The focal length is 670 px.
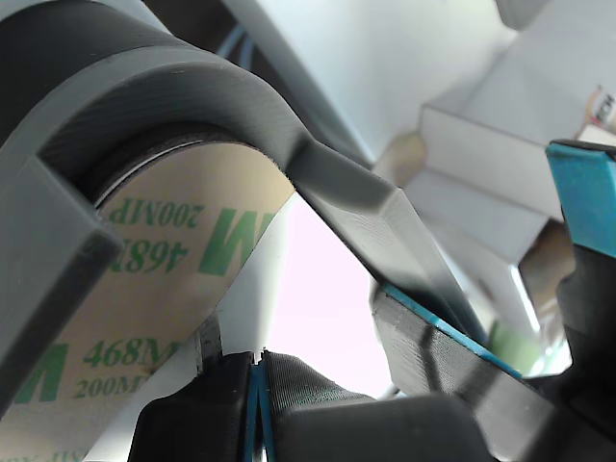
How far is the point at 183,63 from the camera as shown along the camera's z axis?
3.65 inches

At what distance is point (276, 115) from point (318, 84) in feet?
0.479

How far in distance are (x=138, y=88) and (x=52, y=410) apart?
52mm

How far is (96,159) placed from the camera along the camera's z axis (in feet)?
0.292

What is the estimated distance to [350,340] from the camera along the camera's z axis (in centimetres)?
15.5

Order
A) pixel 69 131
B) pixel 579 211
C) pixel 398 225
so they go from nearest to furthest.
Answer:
pixel 69 131
pixel 398 225
pixel 579 211

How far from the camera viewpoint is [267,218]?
0.368ft

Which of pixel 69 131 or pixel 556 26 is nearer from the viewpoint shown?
pixel 69 131

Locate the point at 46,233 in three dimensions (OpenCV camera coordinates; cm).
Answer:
(-3.2, -0.2, 7.3)

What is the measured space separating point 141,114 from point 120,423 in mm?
55

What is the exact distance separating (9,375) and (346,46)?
8.19 inches

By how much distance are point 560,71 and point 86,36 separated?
26.9 cm

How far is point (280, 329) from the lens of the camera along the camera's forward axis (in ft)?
0.438

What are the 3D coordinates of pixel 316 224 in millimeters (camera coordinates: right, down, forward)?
(-1, -4, 124)

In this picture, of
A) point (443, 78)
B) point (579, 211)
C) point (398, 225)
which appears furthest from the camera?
point (443, 78)

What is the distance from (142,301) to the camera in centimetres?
10.0

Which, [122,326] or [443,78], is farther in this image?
[443,78]

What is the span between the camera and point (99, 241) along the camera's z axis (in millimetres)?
71

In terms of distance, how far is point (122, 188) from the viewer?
86 mm

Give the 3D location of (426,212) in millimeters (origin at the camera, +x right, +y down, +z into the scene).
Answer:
(51, -16, 313)

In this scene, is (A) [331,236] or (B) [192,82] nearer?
(B) [192,82]

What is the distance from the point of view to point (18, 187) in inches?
3.10
